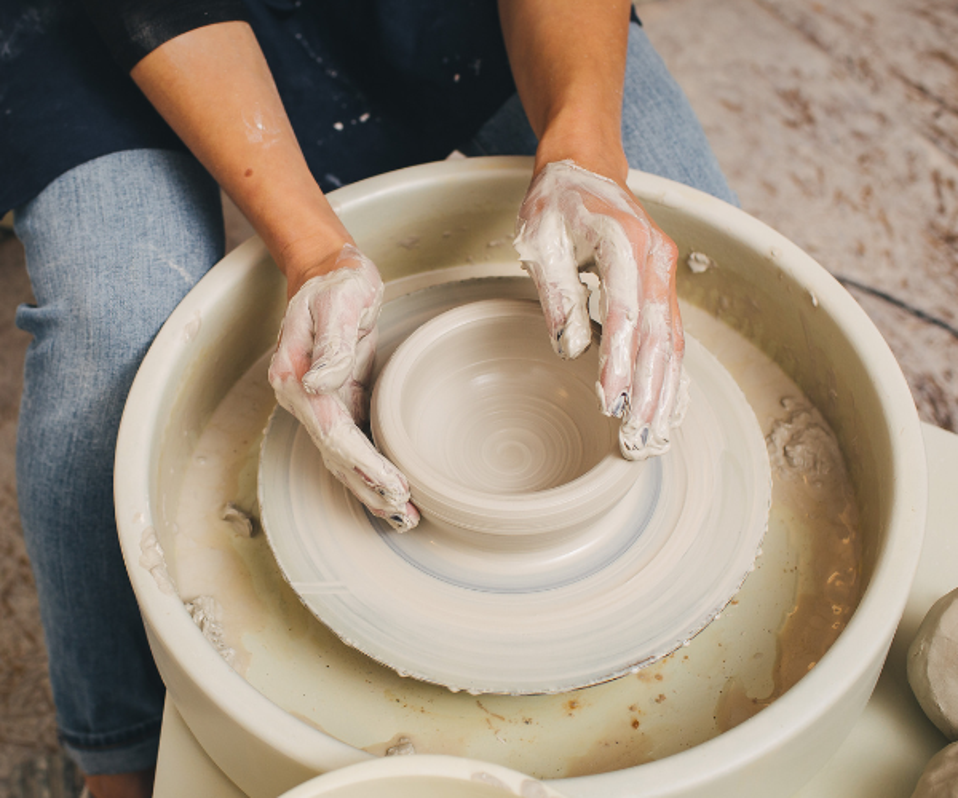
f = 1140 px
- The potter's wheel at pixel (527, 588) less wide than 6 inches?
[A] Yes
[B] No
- [B]
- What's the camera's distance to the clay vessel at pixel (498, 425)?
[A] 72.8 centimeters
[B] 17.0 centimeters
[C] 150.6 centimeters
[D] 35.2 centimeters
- [A]
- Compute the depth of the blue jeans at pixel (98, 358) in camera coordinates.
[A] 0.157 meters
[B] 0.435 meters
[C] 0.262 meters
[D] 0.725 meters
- [D]
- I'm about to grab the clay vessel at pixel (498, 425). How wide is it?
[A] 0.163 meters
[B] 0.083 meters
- [A]
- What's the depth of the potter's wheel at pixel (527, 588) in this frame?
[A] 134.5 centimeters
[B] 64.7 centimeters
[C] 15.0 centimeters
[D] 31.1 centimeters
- [B]
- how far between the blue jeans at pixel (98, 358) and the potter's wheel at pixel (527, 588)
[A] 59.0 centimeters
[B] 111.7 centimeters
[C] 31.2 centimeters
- [C]
